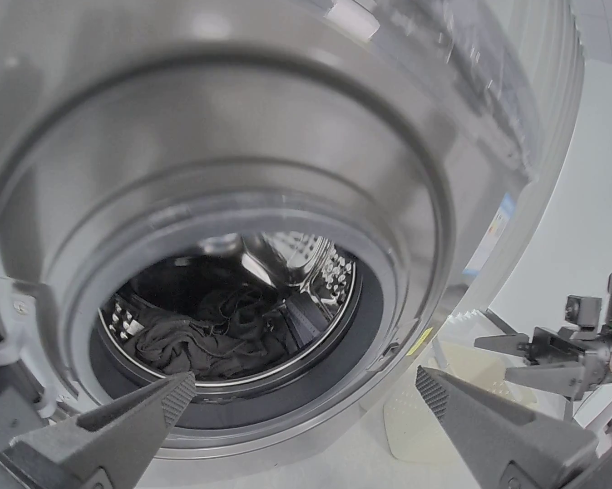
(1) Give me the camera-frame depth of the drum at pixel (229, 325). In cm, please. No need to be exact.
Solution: 40 cm.
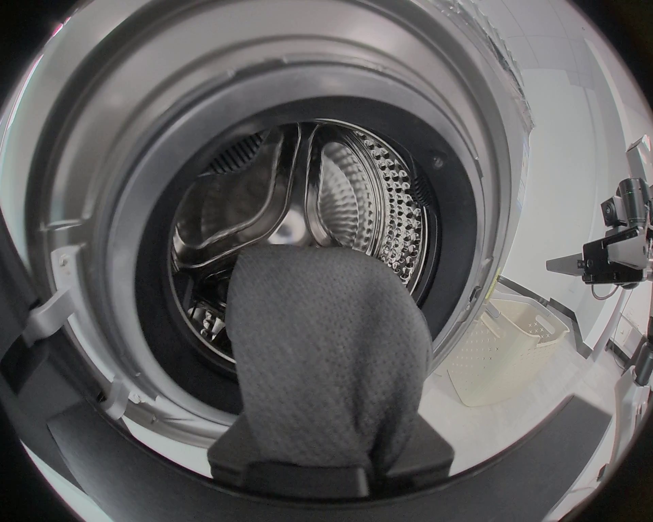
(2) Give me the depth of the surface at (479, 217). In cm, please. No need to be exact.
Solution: 13 cm.
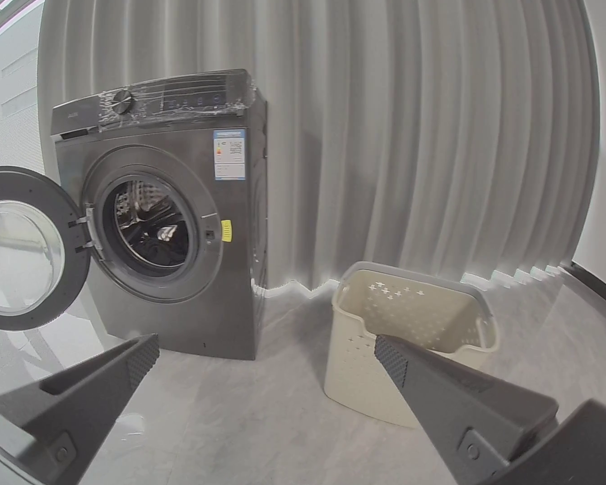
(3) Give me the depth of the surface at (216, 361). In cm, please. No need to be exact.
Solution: 72 cm.
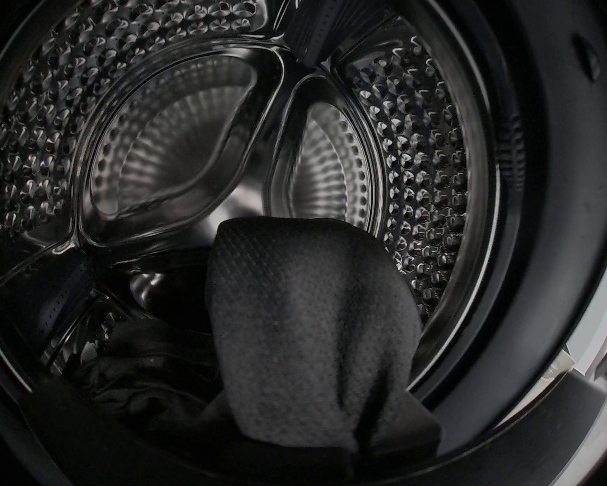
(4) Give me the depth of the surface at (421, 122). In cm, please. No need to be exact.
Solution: 19 cm.
